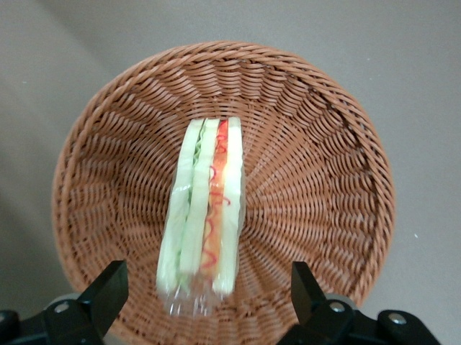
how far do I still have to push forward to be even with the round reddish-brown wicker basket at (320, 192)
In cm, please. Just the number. 11.8
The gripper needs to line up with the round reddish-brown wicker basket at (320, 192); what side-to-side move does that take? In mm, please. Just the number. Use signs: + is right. 101
